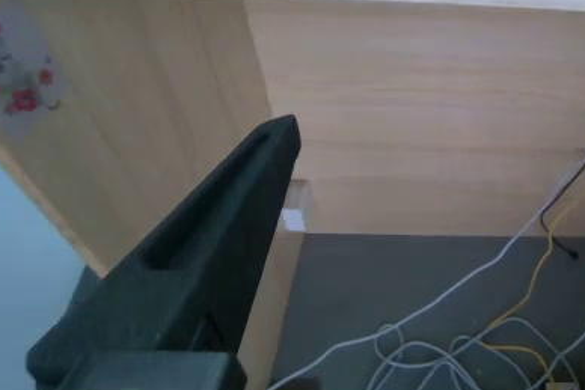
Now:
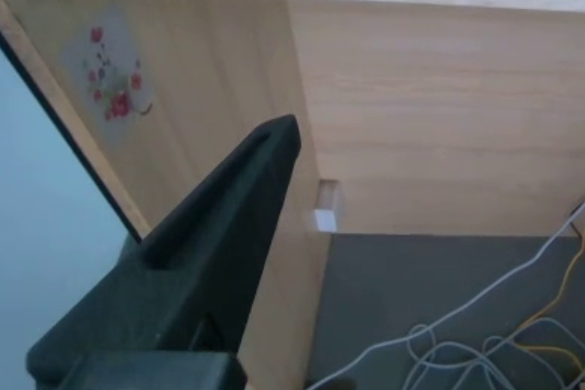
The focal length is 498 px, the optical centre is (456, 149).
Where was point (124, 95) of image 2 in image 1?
[29, 90]
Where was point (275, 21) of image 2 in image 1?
[228, 19]
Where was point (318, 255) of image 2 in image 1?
[285, 255]
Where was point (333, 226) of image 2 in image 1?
[302, 226]
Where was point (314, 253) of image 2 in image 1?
[279, 253]
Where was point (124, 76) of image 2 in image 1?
[29, 70]
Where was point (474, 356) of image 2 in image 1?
[440, 355]
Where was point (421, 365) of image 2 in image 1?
[387, 364]
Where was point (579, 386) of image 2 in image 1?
[545, 385]
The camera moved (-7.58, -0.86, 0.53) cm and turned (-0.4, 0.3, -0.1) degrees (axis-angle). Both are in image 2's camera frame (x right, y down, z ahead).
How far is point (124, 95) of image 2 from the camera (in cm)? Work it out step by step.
Match in image 1: (29, 90)
Lens distortion: small
Without the rotation = (29, 90) rotated by (0.4, -0.3, 0.1) degrees = (24, 85)
Shift in x = 24 - 124 = -100 px
Pixels from centre = 24 - 456 = -432 px
Depth = (focal length · move right - pixels from centre · move ahead) / shift = (498 · (-7.58) - (-432) · 0.53) / (-100) = (-3774.84 - (-228.96)) / (-100) = -3545.88 / (-100) = 35.5 cm
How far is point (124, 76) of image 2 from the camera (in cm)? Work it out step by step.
Match in image 1: (29, 70)
Lens distortion: small
Without the rotation = (29, 70) rotated by (0.4, -0.3, 0.1) degrees = (24, 65)
Shift in x = 24 - 124 = -100 px
Pixels from centre = 24 - 456 = -432 px
Depth = (focal length · move right - pixels from centre · move ahead) / shift = (498 · (-7.58) - (-432) · 0.53) / (-100) = (-3774.84 - (-228.96)) / (-100) = -3545.88 / (-100) = 35.5 cm
